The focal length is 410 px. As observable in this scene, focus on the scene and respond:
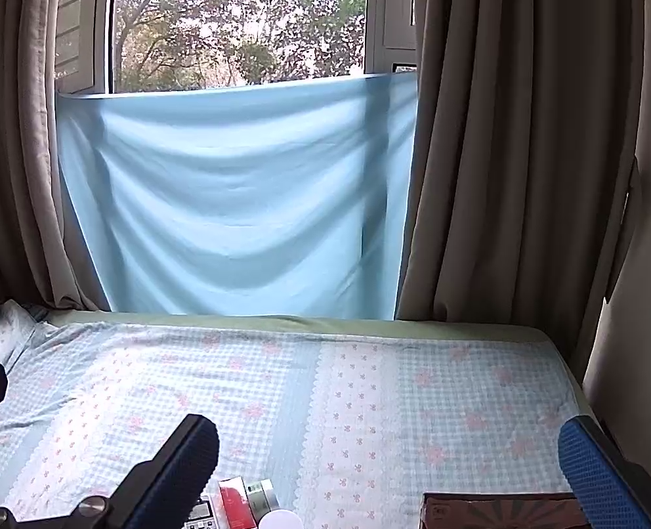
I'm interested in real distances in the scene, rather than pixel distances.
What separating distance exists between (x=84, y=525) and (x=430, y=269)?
0.98 metres

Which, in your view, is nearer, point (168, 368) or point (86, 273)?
point (168, 368)

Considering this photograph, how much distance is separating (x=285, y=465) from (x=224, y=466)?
10.9 centimetres

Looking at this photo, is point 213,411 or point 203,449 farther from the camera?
point 213,411

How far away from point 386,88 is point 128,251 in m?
0.95

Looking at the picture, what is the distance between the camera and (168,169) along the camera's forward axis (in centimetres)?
112.9

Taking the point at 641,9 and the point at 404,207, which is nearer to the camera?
the point at 641,9

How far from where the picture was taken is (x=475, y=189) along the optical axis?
34.00 inches

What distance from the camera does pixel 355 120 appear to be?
102.6 centimetres

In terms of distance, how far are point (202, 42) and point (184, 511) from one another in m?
1.27

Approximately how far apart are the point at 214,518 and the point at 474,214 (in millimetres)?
823

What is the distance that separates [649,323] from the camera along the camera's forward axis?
26.94 inches

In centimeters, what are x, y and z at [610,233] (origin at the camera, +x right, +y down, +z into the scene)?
(67.6, -9.1, 78.8)

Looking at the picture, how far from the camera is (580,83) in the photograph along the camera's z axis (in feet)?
2.30

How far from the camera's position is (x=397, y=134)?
40.27 inches

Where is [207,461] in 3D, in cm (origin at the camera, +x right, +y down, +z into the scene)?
(-3.6, 5.6, 10.4)

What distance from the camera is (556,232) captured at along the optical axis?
2.913 feet

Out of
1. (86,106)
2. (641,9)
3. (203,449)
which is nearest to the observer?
(203,449)

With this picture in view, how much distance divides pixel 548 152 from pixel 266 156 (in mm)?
727

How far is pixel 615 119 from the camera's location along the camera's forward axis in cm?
69.0

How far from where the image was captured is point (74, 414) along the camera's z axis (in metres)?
0.72

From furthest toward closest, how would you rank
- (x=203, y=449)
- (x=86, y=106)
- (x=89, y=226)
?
(x=89, y=226)
(x=86, y=106)
(x=203, y=449)

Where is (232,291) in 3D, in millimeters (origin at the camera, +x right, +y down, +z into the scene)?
(-296, 82, 1256)
